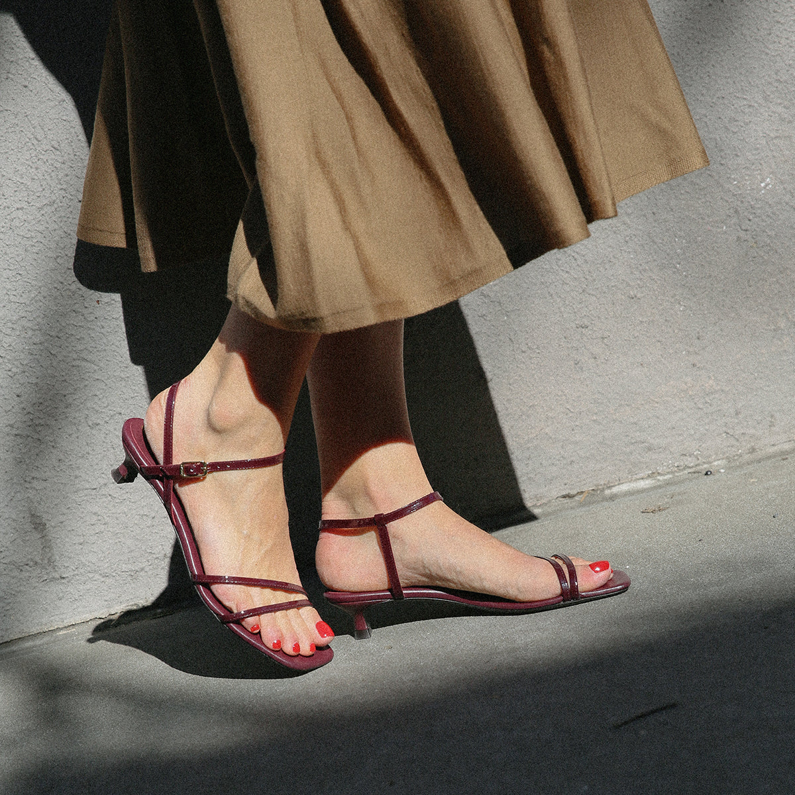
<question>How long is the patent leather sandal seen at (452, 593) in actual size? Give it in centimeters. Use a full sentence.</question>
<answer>Judging from the image, the patent leather sandal seen at (452, 593) is about 25.2 cm long.</answer>
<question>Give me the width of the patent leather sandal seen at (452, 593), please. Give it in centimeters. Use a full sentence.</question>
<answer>Side to side, the width of the patent leather sandal seen at (452, 593) is about 8.9 cm.</answer>
